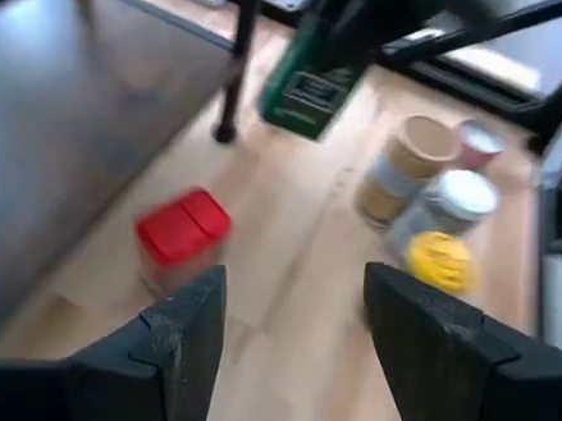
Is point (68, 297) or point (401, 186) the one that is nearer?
point (68, 297)

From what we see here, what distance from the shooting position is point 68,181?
263 mm

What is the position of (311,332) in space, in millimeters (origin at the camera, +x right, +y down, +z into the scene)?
(26, 107, 365)

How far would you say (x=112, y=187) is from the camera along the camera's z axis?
0.270 meters

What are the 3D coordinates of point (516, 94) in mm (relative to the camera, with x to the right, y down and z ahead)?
(345, -171, 630)

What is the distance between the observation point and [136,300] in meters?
0.342

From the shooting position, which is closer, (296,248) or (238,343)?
(238,343)

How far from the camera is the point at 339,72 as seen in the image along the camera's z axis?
299 mm

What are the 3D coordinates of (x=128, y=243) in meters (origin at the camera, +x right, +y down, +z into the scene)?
(-0.139, 0.030, 0.370)

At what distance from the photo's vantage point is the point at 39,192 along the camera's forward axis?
252mm

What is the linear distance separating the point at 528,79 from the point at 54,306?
2.319 ft

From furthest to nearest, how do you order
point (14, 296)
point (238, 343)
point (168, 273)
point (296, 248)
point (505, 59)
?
point (505, 59) → point (296, 248) → point (238, 343) → point (168, 273) → point (14, 296)

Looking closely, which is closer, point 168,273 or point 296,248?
point 168,273

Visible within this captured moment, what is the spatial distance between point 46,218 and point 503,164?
54.5cm

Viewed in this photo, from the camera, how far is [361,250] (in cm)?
43.0

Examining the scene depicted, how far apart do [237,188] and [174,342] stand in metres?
0.376

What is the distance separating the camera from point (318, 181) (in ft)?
1.547

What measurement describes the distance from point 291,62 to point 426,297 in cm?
25.1

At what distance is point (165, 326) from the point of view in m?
0.070

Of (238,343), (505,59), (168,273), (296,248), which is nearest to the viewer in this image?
(168,273)

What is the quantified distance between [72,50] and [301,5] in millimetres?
416

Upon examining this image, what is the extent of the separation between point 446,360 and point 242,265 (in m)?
0.324

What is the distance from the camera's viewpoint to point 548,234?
1.669ft
